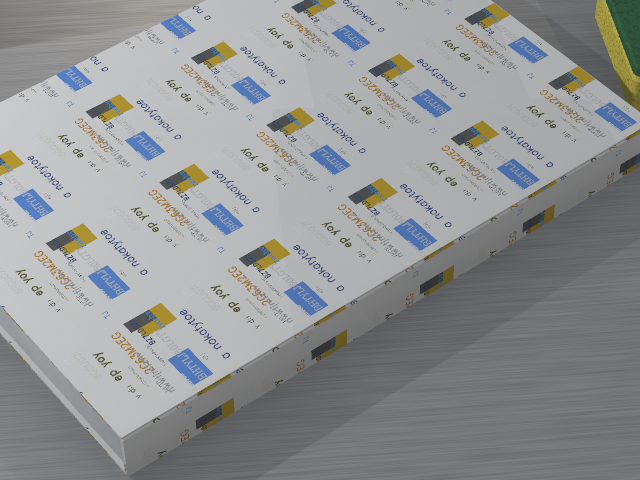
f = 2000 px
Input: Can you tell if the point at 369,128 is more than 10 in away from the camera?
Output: Yep
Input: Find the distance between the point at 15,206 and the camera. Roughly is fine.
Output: 30 in
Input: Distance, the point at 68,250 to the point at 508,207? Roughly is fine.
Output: 6 in
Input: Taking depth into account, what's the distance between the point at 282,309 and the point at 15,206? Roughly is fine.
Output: 5 in
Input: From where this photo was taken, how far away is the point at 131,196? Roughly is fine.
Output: 30 in
